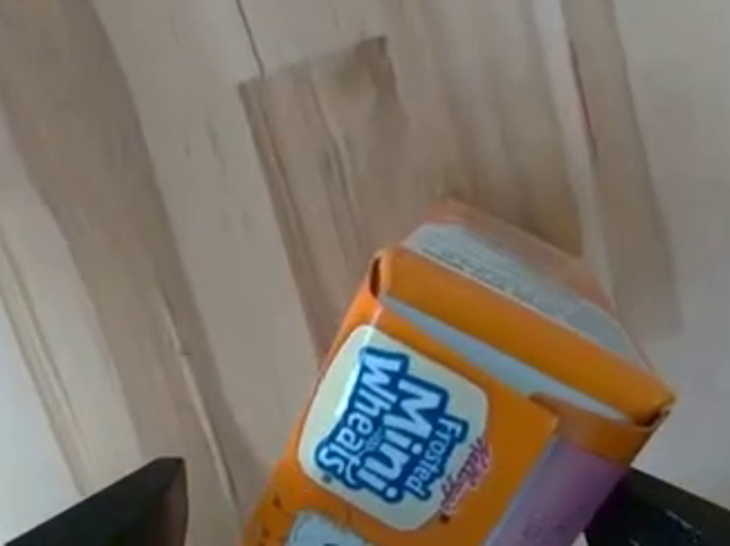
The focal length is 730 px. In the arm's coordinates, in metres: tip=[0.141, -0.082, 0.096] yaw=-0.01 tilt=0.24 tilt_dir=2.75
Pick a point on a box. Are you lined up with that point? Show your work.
Box: at (490, 403)
Going straight down, the gripper lands at: (395, 494)
Offset right in the image ≈ 0.014 m
Offset up in the image ≈ 0.019 m
Image right, in the arm's axes = (cos(yaw), sin(yaw)) = (cos(-0.01), sin(-0.01)) = (1.000, -0.010)
Image up, in the arm's axes = (-sin(yaw), cos(yaw)) = (0.010, 1.000)
Move = offset right · image right + offset up · image up = 0.014 · (1.000, -0.010) + 0.019 · (0.010, 1.000) = (0.014, 0.019) m
Goal = tip + move = (0.141, -0.082) + (0.014, 0.019) = (0.155, -0.063) m
Distance to move = √(0.014² + 0.019²) = 0.024 m
Lined up (within 0.02 m)? 0.024 ≥ 0.02, so no
